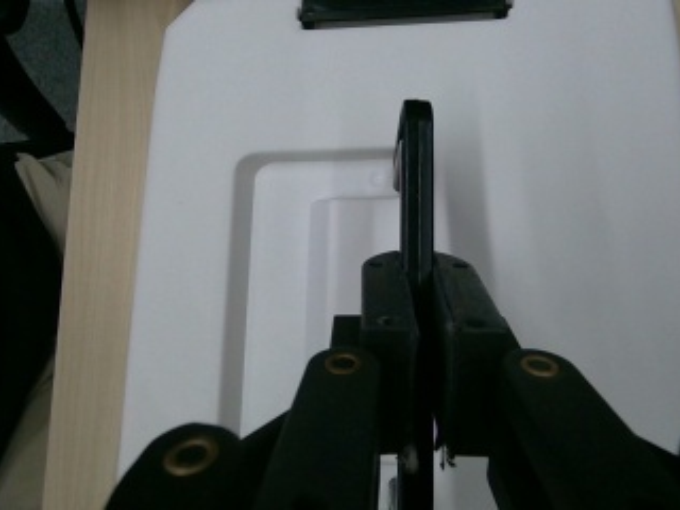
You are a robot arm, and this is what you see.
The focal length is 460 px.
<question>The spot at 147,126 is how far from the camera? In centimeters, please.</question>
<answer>around 38.5 cm</answer>
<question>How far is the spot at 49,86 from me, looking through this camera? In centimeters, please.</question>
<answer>around 119.4 cm</answer>
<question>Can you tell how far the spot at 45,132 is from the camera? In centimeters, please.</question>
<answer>around 63.2 cm</answer>
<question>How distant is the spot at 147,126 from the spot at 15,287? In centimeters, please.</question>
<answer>around 18.9 cm</answer>
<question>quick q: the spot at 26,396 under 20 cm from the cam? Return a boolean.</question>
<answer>false</answer>
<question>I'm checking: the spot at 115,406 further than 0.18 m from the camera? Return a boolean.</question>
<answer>true</answer>
